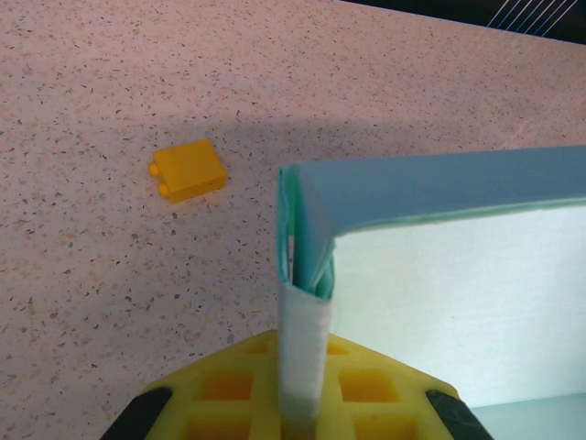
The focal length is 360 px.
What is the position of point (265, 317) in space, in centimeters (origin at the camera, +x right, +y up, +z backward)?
(-1.6, -5.9, -21.4)

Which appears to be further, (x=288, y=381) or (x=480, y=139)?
(x=480, y=139)

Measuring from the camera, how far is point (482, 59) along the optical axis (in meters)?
0.435

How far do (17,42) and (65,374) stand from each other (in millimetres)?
235

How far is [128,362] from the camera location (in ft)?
0.600

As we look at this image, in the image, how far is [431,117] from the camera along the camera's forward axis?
35.0cm

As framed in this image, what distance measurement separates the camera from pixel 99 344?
0.183m

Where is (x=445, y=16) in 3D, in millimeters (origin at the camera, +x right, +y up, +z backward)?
(206, 274, -476)

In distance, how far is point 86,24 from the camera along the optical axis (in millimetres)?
280

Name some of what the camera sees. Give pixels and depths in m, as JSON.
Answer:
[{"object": "small orange-yellow brick", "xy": [189, 170], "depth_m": 0.227}, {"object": "paper box", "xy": [440, 275], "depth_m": 0.102}]

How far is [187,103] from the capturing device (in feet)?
0.892

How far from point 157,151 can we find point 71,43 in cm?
12.8

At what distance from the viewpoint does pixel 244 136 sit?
27.2 centimetres

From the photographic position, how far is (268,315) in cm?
21.5

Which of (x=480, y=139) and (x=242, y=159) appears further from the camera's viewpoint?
(x=480, y=139)

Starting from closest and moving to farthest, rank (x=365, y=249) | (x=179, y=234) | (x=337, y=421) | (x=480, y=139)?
(x=337, y=421), (x=365, y=249), (x=179, y=234), (x=480, y=139)

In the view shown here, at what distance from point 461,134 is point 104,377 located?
0.353 m

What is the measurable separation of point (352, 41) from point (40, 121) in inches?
11.56
